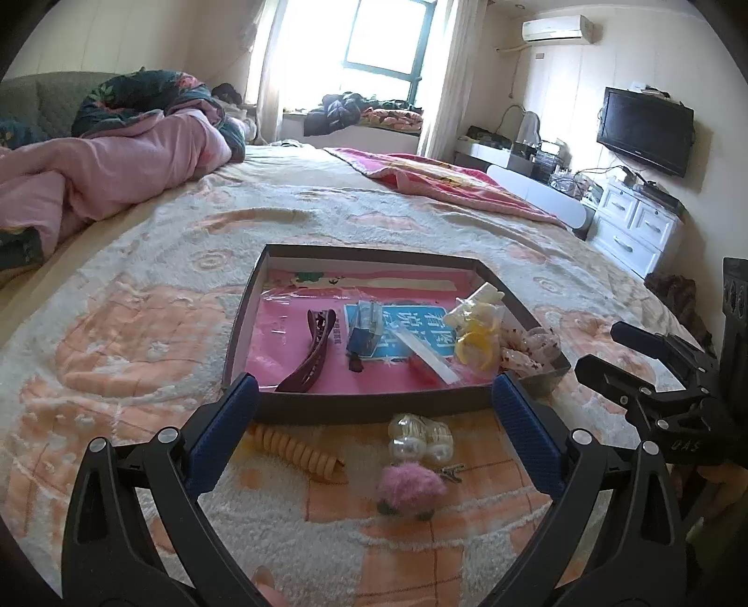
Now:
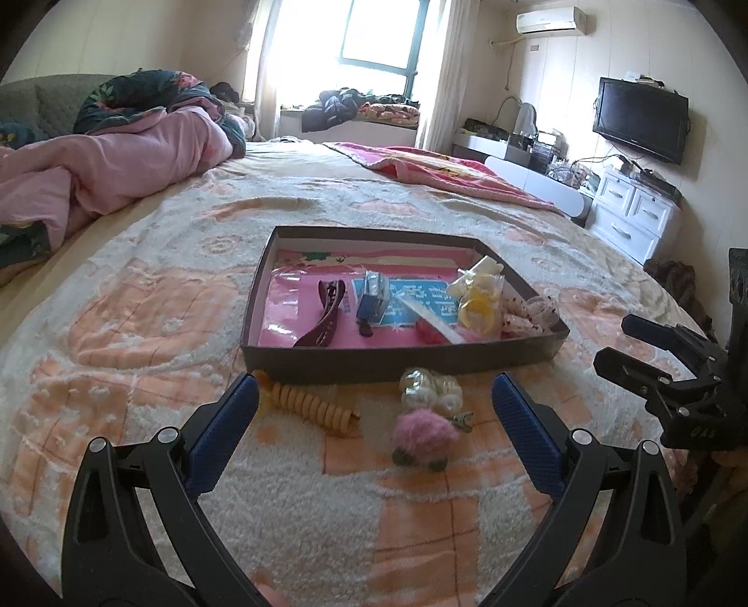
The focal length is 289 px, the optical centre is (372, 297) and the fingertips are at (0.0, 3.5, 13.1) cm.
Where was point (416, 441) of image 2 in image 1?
[401, 497]
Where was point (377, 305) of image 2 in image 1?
[368, 339]
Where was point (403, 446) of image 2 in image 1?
[388, 500]
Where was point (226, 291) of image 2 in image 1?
[213, 314]
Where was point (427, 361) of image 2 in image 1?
[417, 406]
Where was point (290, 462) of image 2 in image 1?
[273, 510]
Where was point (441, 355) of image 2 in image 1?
[433, 399]
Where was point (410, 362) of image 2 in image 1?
[400, 408]
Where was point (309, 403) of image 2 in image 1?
[293, 448]
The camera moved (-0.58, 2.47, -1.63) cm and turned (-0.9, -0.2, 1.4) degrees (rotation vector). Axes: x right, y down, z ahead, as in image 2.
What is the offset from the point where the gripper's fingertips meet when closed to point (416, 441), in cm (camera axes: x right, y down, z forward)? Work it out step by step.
Same point in image 1: (401, 497)
Lens distortion: too large to triangulate
Depth by eye ≈ 14.5 cm
Right of the camera ≈ 2.4 cm
Down from the camera ≈ 8.0 cm
Offset = (right, down, depth) − fingertips = (2.4, 8.0, 14.5) − (0.0, 3.5, 13.1) = (2.4, 4.5, 1.4) cm
Between the fingers? no
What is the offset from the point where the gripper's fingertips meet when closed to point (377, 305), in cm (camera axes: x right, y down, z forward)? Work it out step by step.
Same point in image 1: (368, 339)
Lens distortion: small
Without the rotation = (368, 339) rotated by (0.9, 0.2, -1.4) degrees = (370, 334)
Parallax in y = 334 − 305 = 29 px
Pixels from centre = 334 − 297 = 37 px
Depth = (focal length × move down − pixels from centre × move ahead) / parallax = (289 × 2.47 − 37 × (-1.63)) / 29 = (713.83 − (-60.31)) / 29 = 774.14 / 29 = 26.7 cm
Right of the camera = (x − centre x) × depth / focal length = (377 − 372) × 26.7 / 289 = 0.5 cm
Down from the camera = (y − centre y) × depth / focal length = (305 − 297) × 26.7 / 289 = 0.7 cm
Offset = (right, down, depth) − fingertips = (0.5, 0.7, 26.7) − (0.0, 3.5, 13.1) = (0.5, -2.8, 13.6) cm
Between the fingers? no
